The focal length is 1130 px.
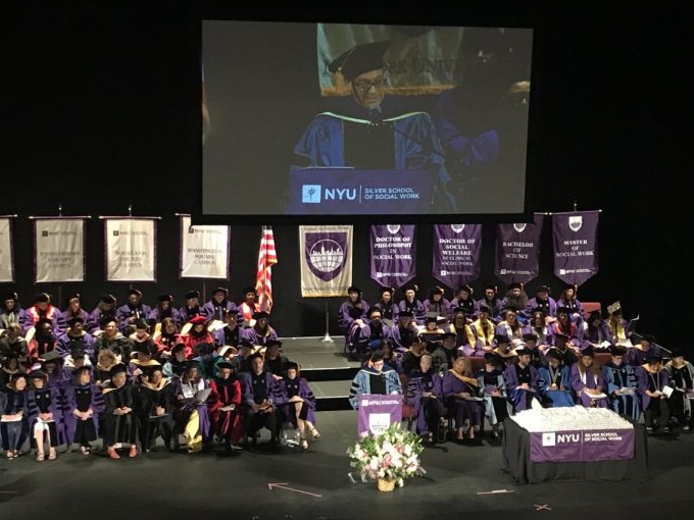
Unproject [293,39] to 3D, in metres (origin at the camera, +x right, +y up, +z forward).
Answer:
(-0.75, 3.09, 15.88)

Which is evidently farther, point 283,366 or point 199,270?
point 199,270

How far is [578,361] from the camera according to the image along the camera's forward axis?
14.8 m

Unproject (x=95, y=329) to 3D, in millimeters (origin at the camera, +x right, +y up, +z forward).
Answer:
(-3567, -992, 16100)

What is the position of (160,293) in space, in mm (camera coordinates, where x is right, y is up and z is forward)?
(-2973, -530, 18111)

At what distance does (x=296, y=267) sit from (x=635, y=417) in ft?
20.2

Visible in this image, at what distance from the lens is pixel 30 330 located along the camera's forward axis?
15896 mm

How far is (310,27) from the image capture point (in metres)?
15.9

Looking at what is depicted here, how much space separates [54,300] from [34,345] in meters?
2.37

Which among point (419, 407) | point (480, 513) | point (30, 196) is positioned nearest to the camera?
point (480, 513)

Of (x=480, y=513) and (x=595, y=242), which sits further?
(x=595, y=242)

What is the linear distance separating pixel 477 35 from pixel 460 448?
6105mm

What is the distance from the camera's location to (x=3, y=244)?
17048mm

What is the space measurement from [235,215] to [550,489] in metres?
6.30

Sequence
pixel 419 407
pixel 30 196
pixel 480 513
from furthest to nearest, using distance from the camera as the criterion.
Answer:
1. pixel 30 196
2. pixel 419 407
3. pixel 480 513

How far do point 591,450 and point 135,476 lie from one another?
16.9 ft

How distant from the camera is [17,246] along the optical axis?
691 inches

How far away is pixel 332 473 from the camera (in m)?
12.9

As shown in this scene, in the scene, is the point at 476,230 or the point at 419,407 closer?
the point at 419,407

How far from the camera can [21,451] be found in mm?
13481

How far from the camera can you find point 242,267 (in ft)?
60.1

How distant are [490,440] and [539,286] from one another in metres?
5.76

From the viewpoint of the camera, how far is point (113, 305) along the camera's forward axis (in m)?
16.6
